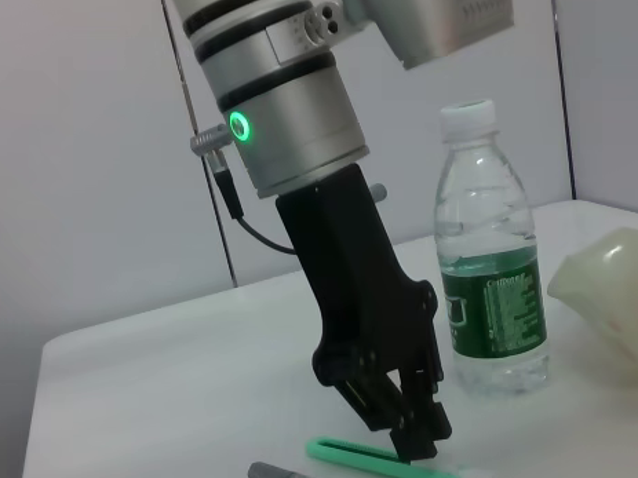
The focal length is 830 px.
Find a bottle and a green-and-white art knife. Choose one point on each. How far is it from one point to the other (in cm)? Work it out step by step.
Bottle: pixel (489, 258), depth ≈ 48.8 cm
Green-and-white art knife: pixel (396, 466), depth ≈ 44.9 cm
Gap in the image plane ≈ 12.8 cm
Depth gap = 48.8 − 44.9 = 3.9 cm
Distance = √(gap in the image plane² + depth gap²) = √(12.8² + 3.9²) = 13.4 cm
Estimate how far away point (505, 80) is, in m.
0.901
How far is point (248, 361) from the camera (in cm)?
66.3
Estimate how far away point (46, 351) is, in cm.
78.7
